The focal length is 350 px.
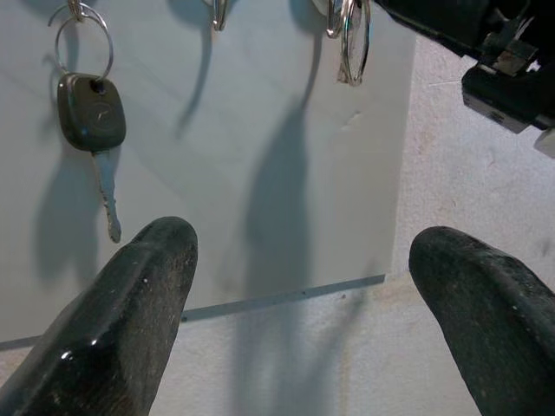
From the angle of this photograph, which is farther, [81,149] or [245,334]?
[245,334]

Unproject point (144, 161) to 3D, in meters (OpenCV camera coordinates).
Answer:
(-0.071, -0.023, 0.181)

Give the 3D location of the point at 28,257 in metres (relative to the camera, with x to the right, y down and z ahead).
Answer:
(-0.128, 0.026, 0.177)

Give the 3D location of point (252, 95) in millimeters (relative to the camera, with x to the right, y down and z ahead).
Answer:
(-16, -60, 189)

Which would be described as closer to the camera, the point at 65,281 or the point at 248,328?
the point at 65,281

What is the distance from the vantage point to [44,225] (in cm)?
17.5

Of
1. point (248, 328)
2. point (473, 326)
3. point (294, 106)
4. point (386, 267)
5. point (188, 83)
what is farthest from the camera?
point (386, 267)

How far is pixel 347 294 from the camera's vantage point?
25.6 cm

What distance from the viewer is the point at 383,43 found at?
0.205 m

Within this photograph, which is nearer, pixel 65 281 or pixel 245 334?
pixel 65 281

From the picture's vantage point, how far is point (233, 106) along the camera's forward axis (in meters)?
0.188

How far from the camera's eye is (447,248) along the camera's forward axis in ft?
0.285

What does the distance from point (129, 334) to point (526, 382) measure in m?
0.069

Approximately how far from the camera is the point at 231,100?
0.612ft

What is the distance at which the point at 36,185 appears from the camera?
16.8 centimetres

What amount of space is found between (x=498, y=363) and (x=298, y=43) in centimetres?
17.2

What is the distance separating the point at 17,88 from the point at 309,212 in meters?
0.160

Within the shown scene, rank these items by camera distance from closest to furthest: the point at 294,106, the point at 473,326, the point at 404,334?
the point at 473,326
the point at 294,106
the point at 404,334

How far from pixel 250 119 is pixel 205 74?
0.104 feet

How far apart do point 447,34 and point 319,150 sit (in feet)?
0.311

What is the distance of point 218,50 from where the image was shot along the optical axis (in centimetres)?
17.7

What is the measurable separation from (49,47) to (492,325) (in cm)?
19.1

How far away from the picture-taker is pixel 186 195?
7.62 inches
